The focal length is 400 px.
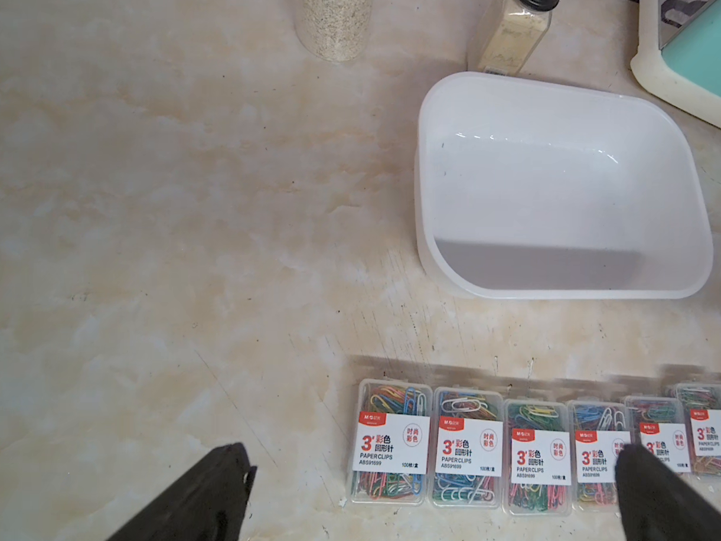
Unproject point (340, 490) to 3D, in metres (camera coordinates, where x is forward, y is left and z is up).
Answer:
(0.276, 0.010, -0.136)

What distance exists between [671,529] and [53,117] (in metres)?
0.39

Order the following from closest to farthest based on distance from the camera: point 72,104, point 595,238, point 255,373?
1. point 255,373
2. point 72,104
3. point 595,238

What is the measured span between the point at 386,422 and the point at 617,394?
0.653ft

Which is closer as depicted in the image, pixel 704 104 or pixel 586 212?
pixel 586 212

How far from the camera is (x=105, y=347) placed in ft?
0.92

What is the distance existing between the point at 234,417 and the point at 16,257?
16.6 centimetres

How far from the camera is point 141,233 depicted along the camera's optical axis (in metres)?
0.30

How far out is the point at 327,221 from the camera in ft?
1.03

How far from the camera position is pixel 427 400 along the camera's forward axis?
272 millimetres

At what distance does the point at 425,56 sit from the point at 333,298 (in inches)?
8.96

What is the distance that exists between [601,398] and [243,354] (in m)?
0.28

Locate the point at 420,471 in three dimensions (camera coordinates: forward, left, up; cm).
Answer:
(25.9, -4.0, -12.0)

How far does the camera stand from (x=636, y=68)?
0.37 meters

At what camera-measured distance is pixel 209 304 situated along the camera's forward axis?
29.2 cm

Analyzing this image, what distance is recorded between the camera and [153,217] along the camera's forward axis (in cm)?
30.1

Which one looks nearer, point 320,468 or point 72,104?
point 320,468

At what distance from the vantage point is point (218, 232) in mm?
303

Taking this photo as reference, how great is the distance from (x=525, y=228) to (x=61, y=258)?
33.8cm

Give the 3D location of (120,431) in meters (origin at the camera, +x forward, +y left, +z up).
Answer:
(0.272, 0.142, -0.090)

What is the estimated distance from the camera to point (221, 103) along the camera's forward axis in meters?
0.32

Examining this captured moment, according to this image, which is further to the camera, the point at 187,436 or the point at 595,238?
the point at 595,238

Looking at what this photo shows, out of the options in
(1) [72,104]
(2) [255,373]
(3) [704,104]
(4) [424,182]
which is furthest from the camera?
(3) [704,104]
